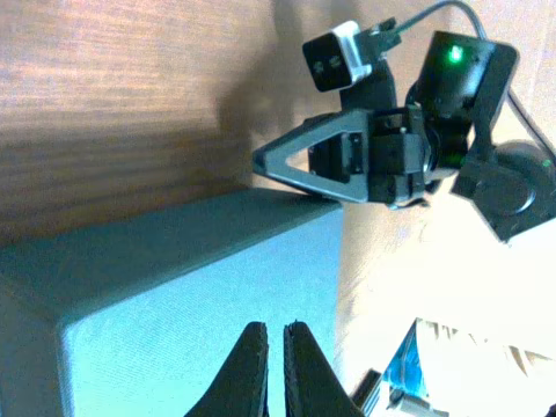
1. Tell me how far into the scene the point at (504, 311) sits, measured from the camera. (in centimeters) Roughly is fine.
It's about 87 centimeters away.
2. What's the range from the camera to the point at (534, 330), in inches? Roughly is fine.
It's 33 inches away.
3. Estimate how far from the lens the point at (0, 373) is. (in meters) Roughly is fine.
Estimated at 0.16 meters.
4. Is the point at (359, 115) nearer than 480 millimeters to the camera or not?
yep
